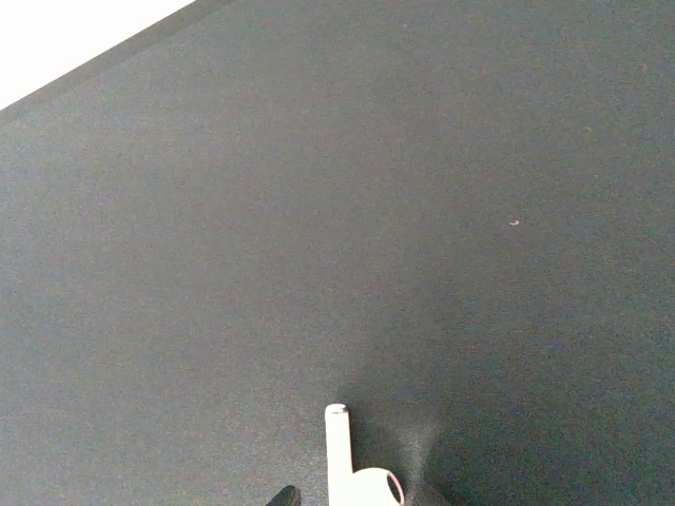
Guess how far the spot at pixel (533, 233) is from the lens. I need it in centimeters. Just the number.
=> 11.0
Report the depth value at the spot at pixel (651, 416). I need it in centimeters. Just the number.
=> 9.4
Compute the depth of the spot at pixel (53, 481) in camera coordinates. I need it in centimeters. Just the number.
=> 17.1
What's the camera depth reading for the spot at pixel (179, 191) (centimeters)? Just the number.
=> 16.5
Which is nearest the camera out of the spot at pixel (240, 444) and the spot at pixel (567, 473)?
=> spot at pixel (567, 473)
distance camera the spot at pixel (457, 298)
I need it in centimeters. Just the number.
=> 11.6
